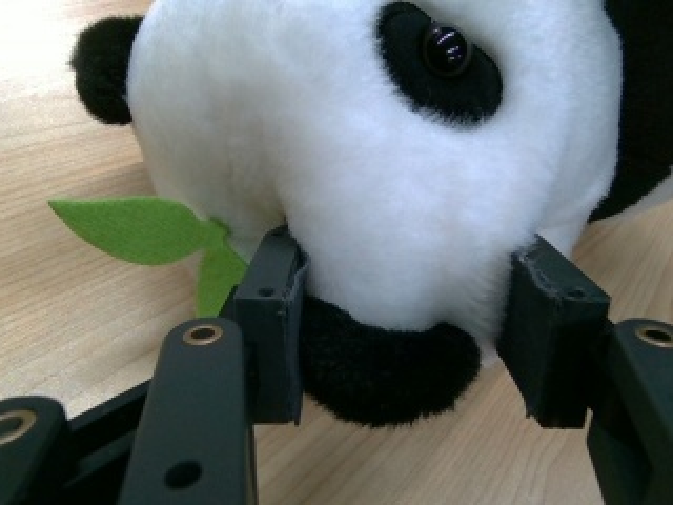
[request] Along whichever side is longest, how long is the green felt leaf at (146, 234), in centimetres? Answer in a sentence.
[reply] The actual length of the green felt leaf at (146, 234) is close to 3.4 cm.
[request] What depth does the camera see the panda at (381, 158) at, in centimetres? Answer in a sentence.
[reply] The camera sees the panda at (381, 158) at a depth of 9.0 cm.
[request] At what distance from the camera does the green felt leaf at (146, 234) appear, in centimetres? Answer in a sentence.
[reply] The distance between the lens and the green felt leaf at (146, 234) is 10.9 cm.
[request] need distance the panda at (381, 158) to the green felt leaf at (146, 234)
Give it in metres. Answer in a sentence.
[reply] The 3D distance between the panda at (381, 158) and the green felt leaf at (146, 234) comes to 0.060 m.
